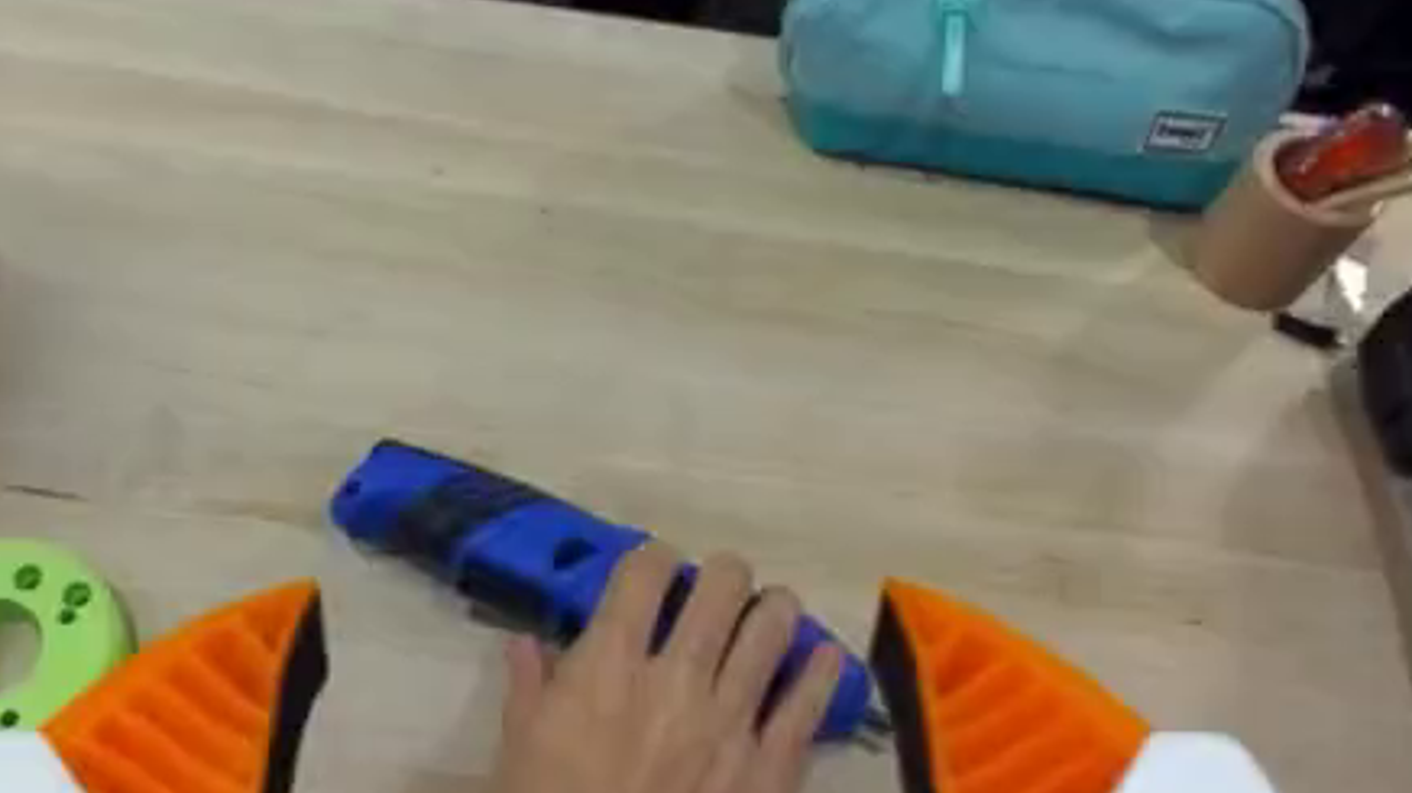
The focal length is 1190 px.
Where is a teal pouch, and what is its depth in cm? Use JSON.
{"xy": [1105, 89], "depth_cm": 50.0}
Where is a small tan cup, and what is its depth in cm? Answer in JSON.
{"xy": [1271, 241], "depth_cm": 51.4}
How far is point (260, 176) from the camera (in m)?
0.494
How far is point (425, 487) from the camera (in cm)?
43.9
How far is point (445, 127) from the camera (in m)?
0.507
